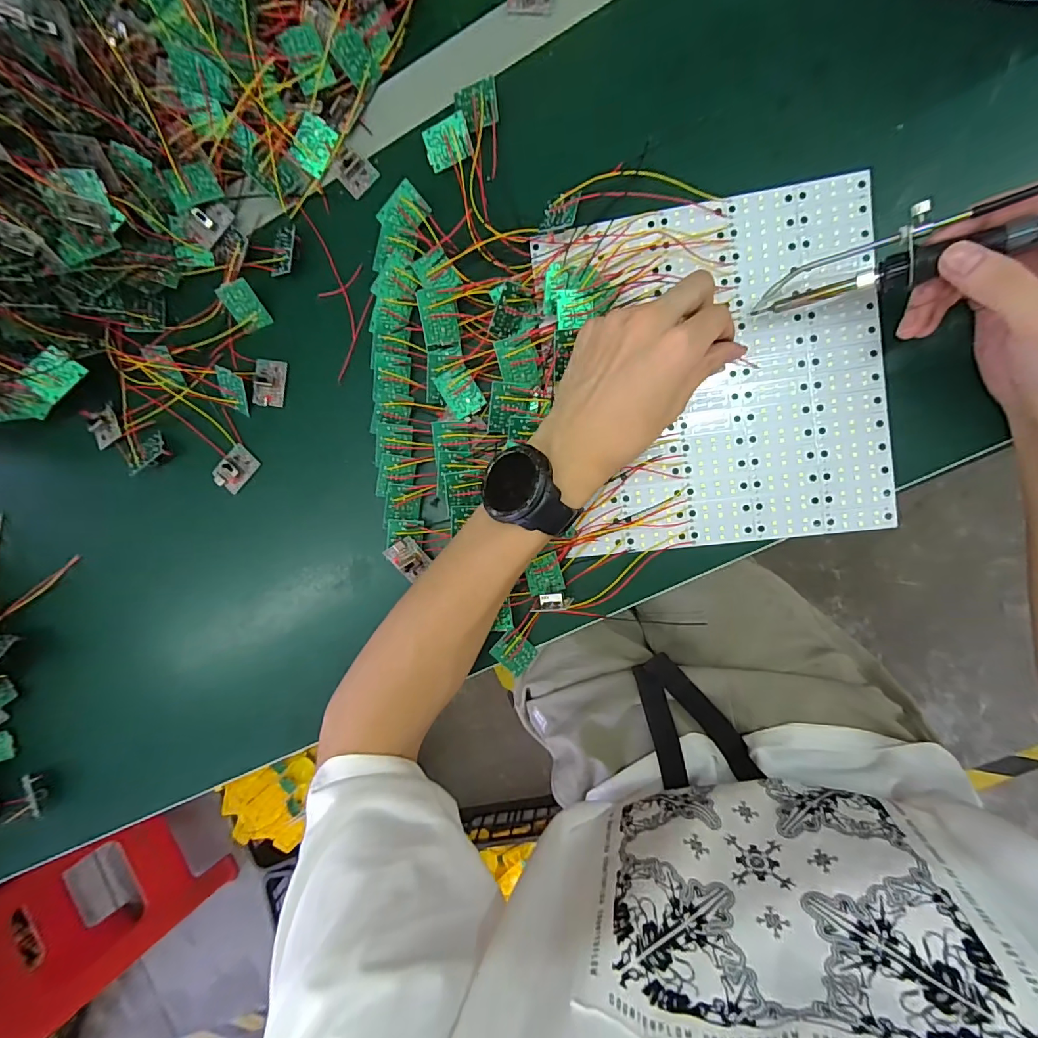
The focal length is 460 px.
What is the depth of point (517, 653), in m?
0.343
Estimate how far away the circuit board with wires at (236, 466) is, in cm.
37.1
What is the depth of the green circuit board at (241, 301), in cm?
36.2
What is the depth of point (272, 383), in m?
0.364
